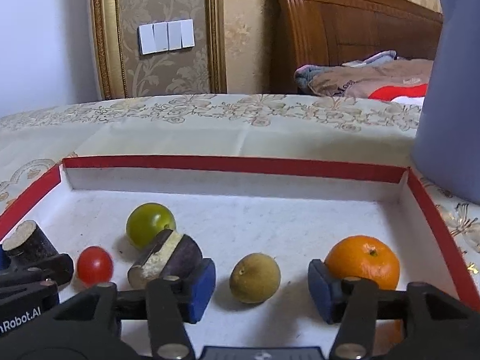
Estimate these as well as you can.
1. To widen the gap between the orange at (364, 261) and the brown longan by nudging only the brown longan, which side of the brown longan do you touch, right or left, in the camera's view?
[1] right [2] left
1
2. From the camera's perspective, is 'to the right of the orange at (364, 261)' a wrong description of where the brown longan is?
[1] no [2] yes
2
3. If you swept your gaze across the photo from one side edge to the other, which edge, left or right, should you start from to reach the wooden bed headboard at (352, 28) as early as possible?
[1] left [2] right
2
